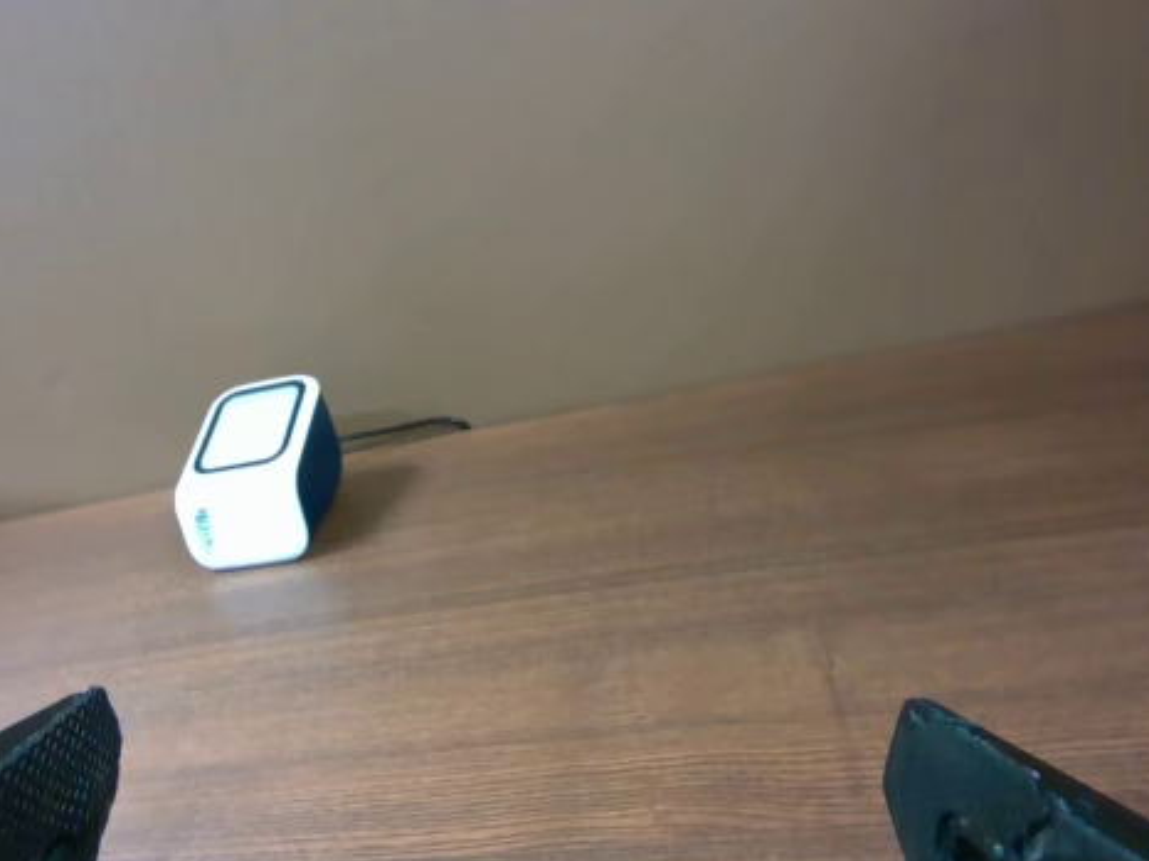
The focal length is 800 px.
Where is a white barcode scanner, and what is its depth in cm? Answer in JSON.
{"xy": [260, 477], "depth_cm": 51.1}
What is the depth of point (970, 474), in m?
0.427
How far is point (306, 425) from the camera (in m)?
0.536
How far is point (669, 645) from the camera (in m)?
0.368
